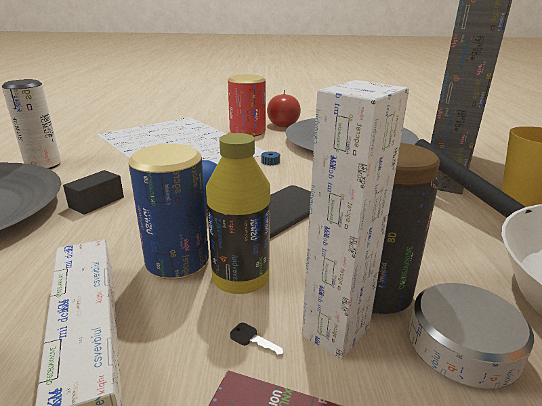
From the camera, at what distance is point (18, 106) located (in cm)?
58.7

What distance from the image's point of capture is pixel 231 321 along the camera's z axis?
0.351 meters

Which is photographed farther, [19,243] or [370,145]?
[19,243]

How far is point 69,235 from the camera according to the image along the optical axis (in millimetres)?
470

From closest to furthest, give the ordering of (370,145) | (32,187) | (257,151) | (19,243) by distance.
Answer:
(370,145)
(19,243)
(32,187)
(257,151)

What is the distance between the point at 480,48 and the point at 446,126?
10.4 centimetres

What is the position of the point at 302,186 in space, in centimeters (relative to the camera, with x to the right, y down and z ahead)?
(4.7, -2.5, 59.9)

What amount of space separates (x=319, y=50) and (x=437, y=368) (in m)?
2.018

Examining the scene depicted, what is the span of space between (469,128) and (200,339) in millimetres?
441

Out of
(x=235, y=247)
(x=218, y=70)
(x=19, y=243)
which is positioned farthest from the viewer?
(x=218, y=70)

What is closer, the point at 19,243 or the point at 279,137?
the point at 19,243

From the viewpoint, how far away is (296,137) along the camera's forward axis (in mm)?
761

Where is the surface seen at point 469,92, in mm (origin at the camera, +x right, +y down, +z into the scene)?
(258, -144, 522)

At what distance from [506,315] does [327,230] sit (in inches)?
6.38

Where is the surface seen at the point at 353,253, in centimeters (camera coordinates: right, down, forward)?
(5.5, 3.4, 26.9)

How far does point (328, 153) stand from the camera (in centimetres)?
25.4

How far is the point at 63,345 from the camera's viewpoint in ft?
0.904

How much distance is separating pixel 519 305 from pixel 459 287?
0.082m

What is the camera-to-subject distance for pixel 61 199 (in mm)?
551

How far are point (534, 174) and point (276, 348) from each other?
42.5 cm

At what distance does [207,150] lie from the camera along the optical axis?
0.731 metres

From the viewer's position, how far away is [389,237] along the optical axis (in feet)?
1.040

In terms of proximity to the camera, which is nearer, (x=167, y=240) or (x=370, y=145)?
(x=370, y=145)
